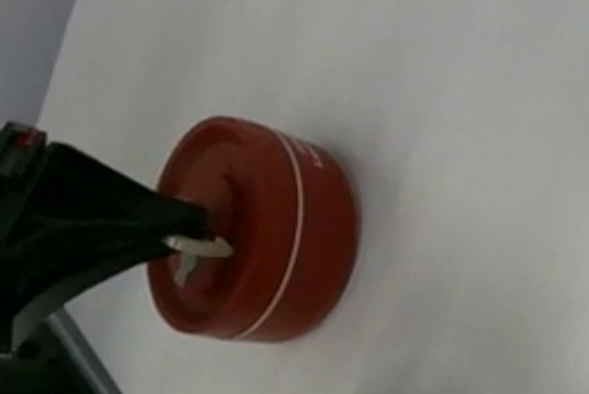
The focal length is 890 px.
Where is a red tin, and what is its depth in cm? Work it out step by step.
Location: (258, 228)
Opposite edges: (243, 339), (267, 129)
Size in pixels = √((267 - 243)² + (339 - 129)²) = 211 px
Real size ≈ 10.8 cm
Distance = focal length × real size / size in pixels = 890 × 10.8 / 211 = 45.6 cm
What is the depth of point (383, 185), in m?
0.458
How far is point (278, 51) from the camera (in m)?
0.545
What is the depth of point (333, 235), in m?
0.458
